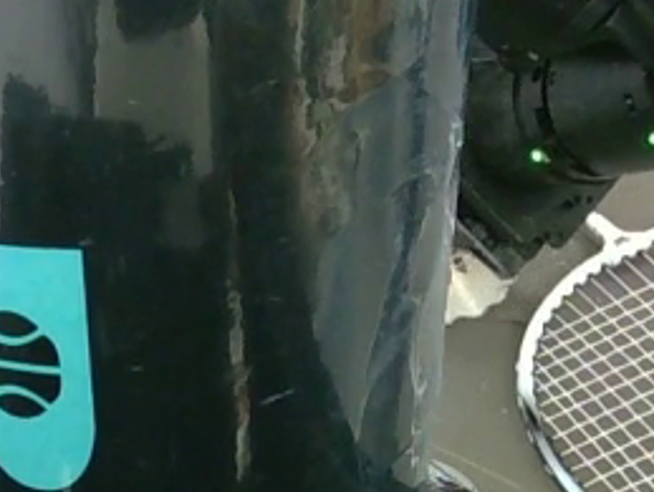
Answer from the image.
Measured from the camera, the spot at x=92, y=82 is 7.3 cm away.
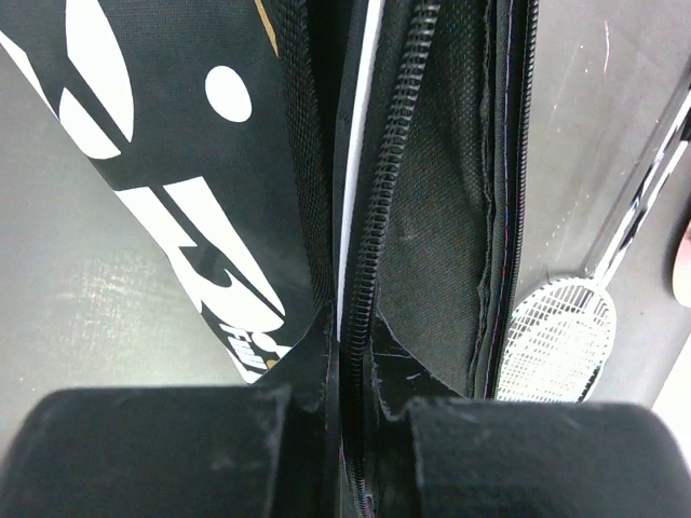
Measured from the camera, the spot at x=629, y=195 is 44.2 cm away.
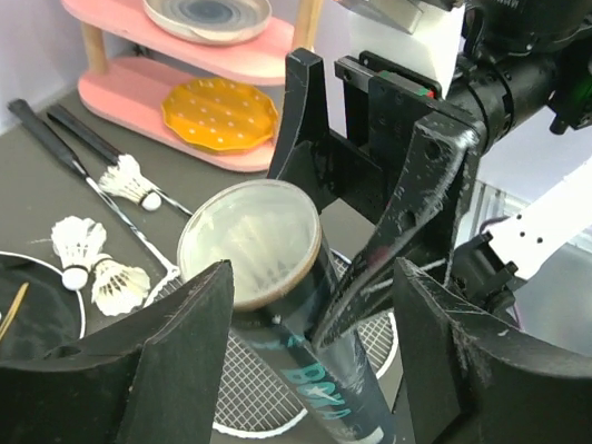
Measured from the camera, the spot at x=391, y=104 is 19.1 cm away.
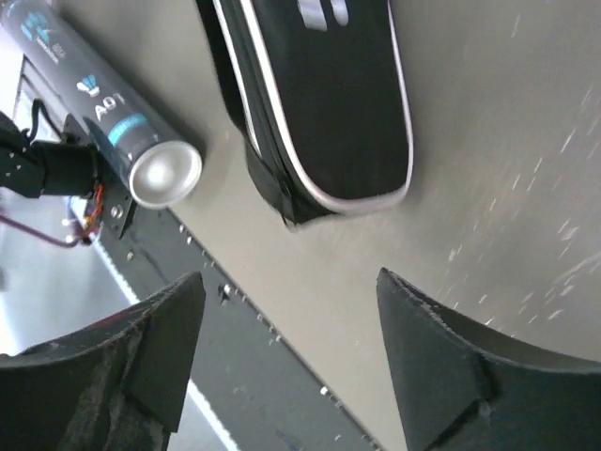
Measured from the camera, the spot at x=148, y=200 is 32.1 cm away.
